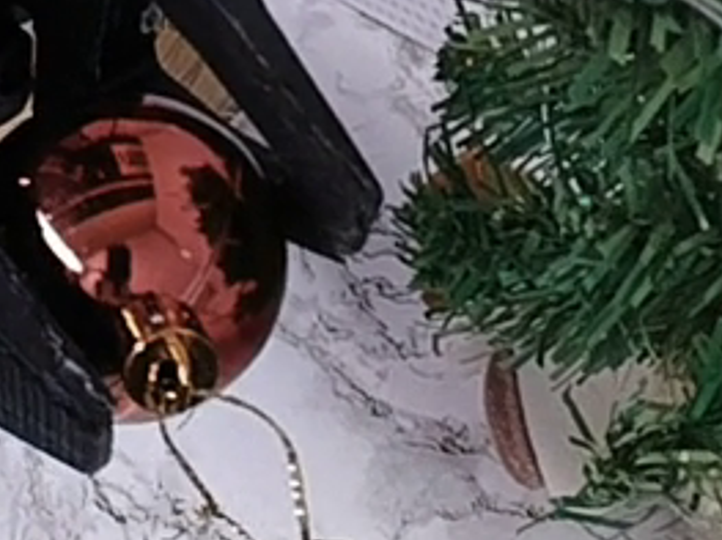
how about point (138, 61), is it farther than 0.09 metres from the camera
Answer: yes
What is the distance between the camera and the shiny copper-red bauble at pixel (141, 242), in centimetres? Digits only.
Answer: 11.5
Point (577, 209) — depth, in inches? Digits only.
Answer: 6.1
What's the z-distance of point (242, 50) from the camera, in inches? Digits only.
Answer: 5.1
